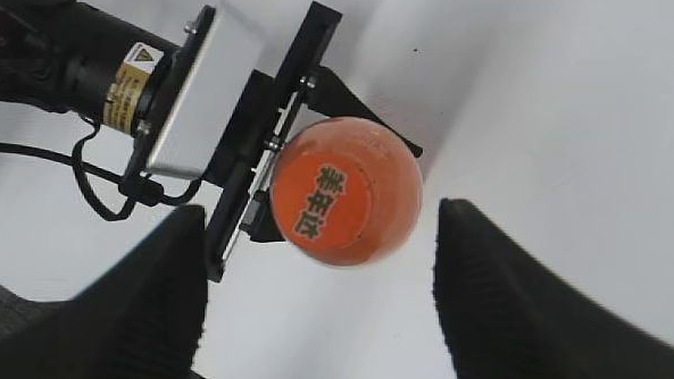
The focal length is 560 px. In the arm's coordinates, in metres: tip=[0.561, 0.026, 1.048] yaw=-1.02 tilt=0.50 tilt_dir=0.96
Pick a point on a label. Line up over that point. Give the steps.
Label: at (141, 58)
Spot straight below the gripper: (350, 219)
Offset right in the image ≈ -0.123 m
Offset up in the image ≈ 0.066 m
Image right, in the arm's axes = (cos(yaw), sin(yaw)) = (cos(-1.02), sin(-1.02)) = (0.523, -0.852)
Image up, in the arm's axes = (-sin(yaw), cos(yaw)) = (0.852, 0.523)
Move = offset right × image right + offset up × image up = -0.123 × (0.523, -0.852) + 0.066 × (0.852, 0.523) = (-0.008, 0.139) m
Goal = tip + move = (0.561, 0.026) + (-0.008, 0.139) = (0.553, 0.165) m
Distance to move = √((-0.008)² + 0.139²) = 0.139 m
Lined up before moving (within 0.02 m)? 0.139 ≥ 0.02, so no
